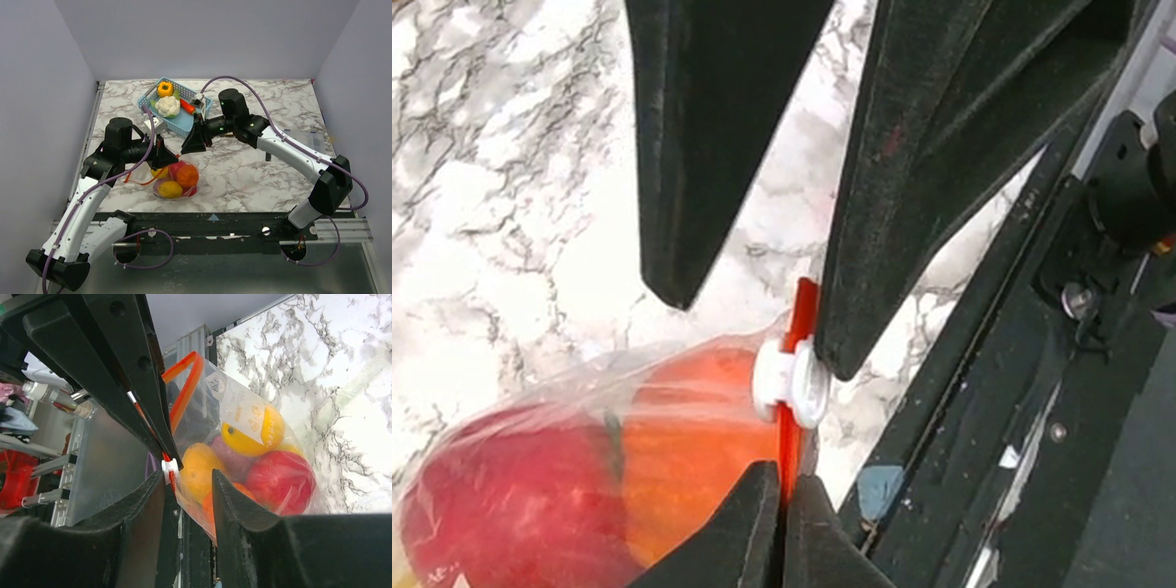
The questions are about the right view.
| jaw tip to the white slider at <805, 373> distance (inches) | 1.3 |
